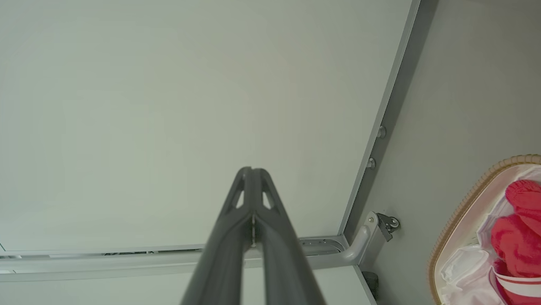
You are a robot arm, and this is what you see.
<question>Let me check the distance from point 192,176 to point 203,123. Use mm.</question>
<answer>168 mm</answer>
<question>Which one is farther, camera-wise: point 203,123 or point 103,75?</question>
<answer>point 203,123</answer>
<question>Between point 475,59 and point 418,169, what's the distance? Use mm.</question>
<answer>281 mm</answer>
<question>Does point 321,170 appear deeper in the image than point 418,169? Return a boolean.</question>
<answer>true</answer>
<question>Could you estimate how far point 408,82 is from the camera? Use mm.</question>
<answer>730 mm</answer>
